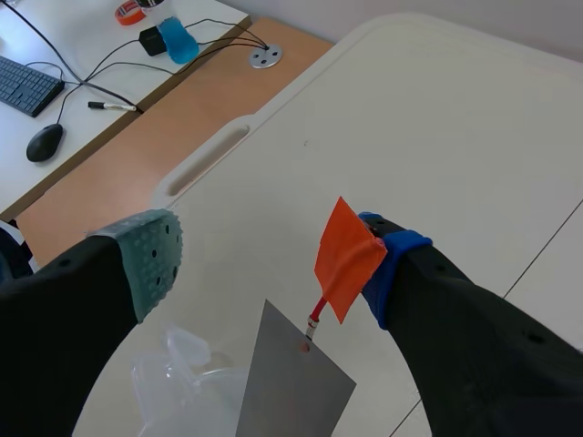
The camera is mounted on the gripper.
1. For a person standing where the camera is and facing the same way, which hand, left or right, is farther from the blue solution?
Right
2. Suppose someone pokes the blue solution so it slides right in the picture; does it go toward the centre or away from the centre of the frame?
Toward the centre
